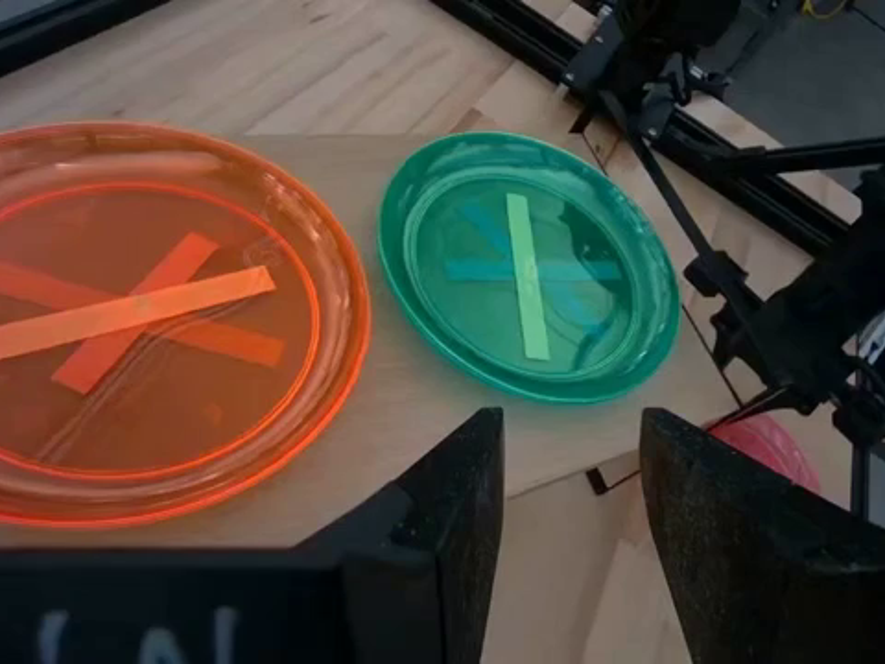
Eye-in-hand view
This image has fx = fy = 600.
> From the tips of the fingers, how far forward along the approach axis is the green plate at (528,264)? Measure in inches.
7.9 in
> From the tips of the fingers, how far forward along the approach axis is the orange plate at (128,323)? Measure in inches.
4.0 in
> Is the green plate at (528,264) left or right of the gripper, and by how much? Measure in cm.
1.1 cm left
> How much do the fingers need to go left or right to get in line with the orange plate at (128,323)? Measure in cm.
15.2 cm left
